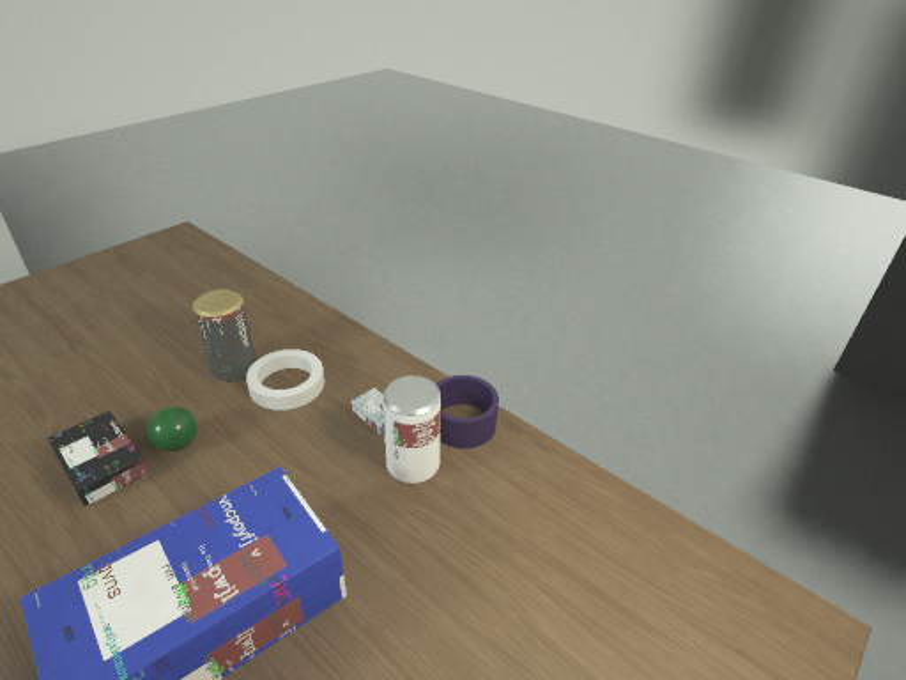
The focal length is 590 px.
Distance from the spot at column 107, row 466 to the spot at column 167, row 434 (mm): 72
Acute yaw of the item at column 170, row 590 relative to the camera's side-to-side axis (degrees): 39
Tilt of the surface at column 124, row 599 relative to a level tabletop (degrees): 0
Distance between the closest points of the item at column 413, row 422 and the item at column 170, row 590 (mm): 122
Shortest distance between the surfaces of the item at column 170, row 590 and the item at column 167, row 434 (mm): 159
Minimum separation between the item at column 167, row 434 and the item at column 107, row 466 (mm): 18
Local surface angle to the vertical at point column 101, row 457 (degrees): 90
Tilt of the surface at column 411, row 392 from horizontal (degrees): 0
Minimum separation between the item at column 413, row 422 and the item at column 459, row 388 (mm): 19
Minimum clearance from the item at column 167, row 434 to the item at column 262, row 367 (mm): 83
